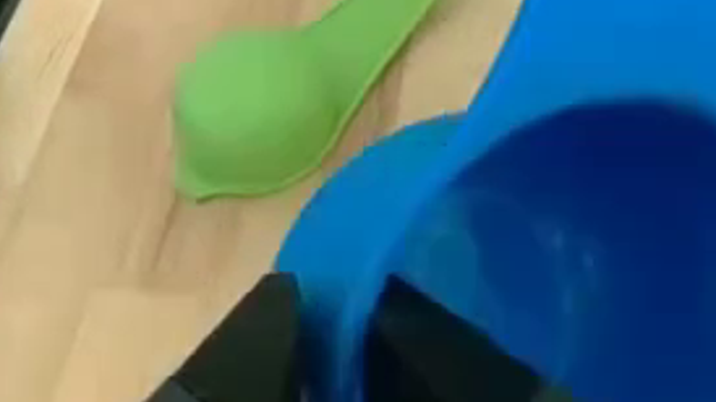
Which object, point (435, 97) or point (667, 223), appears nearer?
point (667, 223)

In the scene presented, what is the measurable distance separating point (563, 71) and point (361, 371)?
1.62 inches

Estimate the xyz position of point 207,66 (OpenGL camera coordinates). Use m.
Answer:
(-0.051, 0.045, -0.278)

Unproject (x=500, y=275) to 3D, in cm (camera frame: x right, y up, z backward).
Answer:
(2.1, -1.1, -13.4)

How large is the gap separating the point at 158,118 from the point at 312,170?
69mm

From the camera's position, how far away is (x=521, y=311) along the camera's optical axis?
5.35 inches

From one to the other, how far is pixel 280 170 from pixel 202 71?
0.042 m

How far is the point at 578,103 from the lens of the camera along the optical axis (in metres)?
0.101

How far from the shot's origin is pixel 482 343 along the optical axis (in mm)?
86

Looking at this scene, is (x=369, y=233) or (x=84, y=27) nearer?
(x=369, y=233)

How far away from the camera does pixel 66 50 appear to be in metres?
0.339

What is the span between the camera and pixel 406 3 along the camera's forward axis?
305mm

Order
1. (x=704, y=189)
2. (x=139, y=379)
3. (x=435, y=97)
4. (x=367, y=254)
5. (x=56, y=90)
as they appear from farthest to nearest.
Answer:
(x=56, y=90), (x=435, y=97), (x=139, y=379), (x=704, y=189), (x=367, y=254)

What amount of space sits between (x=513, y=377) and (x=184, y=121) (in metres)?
0.216

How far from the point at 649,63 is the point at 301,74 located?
18.2 centimetres

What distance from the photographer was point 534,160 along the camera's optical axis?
12.7 centimetres

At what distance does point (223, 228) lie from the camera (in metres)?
0.280

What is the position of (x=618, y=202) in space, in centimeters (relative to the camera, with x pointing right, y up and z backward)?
(3.7, 0.0, -12.9)

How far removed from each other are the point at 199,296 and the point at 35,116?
0.115 m

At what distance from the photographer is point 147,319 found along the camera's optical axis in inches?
10.53

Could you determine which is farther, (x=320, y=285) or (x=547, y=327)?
(x=547, y=327)

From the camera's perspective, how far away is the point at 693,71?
10.7 cm

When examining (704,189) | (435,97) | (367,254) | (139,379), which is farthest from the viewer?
(435,97)
